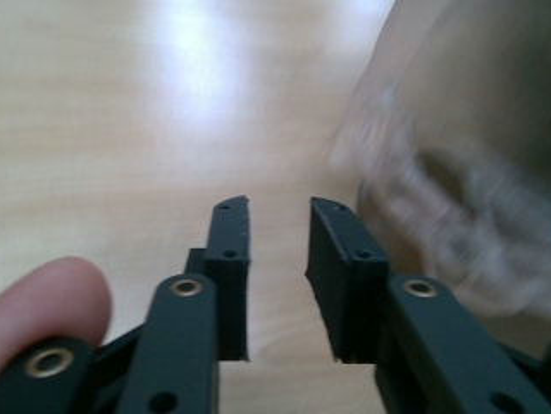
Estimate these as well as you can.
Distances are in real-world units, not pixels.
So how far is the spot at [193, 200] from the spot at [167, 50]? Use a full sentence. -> The distance from the spot at [193, 200] to the spot at [167, 50] is 0.127 metres.
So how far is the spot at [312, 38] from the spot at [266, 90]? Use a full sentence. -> The distance from the spot at [312, 38] to the spot at [266, 90] is 0.095 metres.
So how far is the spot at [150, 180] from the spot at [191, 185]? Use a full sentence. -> The distance from the spot at [150, 180] to the spot at [191, 185] is 0.020 metres.
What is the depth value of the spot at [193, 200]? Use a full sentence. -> The distance from the camera to the spot at [193, 200] is 0.175 metres.
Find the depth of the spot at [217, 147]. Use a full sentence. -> From where the picture was taken, the spot at [217, 147] is about 0.201 metres away.
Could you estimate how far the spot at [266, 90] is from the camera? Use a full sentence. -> Seen from the camera, the spot at [266, 90] lies at a depth of 0.246 metres.
